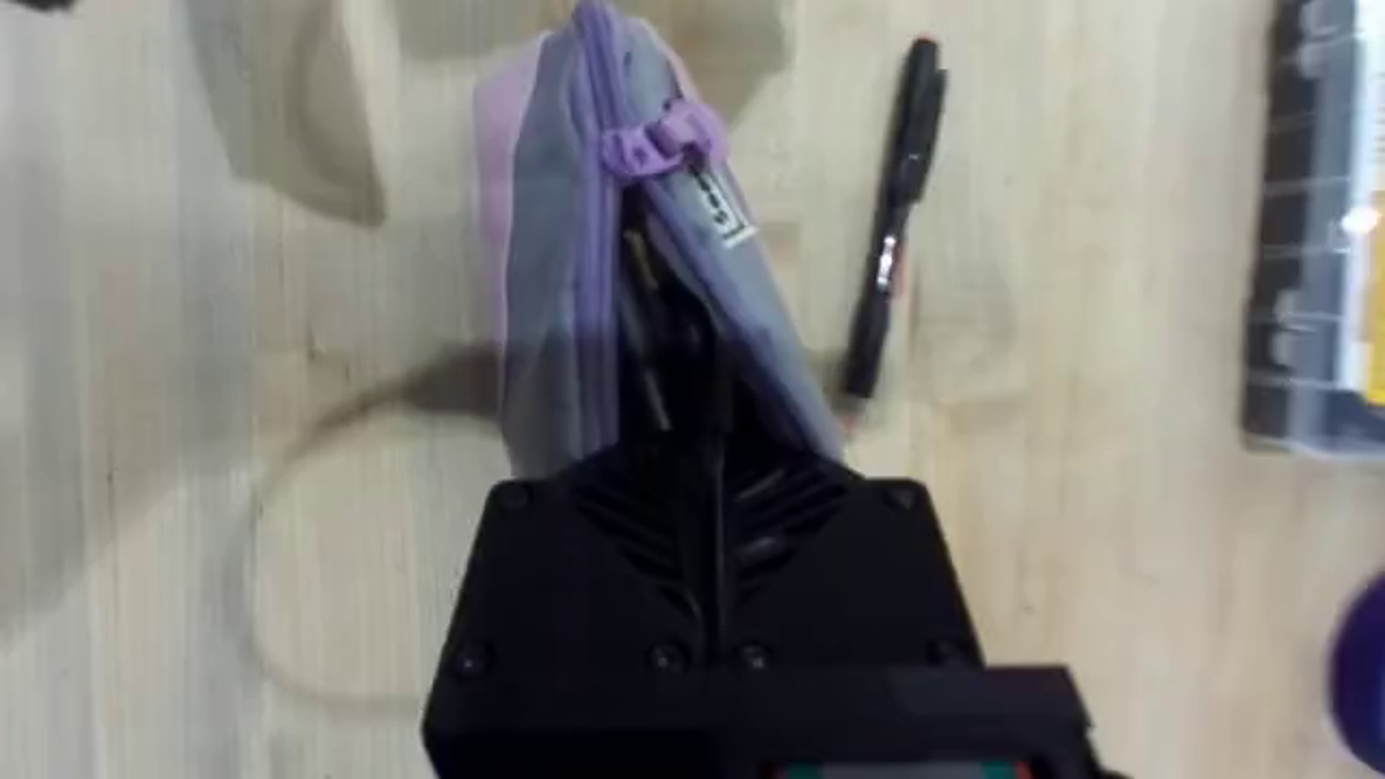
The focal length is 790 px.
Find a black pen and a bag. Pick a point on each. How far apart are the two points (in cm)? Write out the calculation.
Black pen: pixel (925, 76), depth ≈ 27.6 cm
Bag: pixel (617, 226), depth ≈ 18.3 cm
Difference across the image ≈ 12.0 cm
Depth difference = 27.6 − 18.3 = 9.3 cm
Distance = √(difference across the image² + depth difference²) = √(12.0² + 9.3²) = 15.2 cm
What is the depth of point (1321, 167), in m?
0.280
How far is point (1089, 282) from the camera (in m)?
0.300
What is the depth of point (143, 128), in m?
0.252
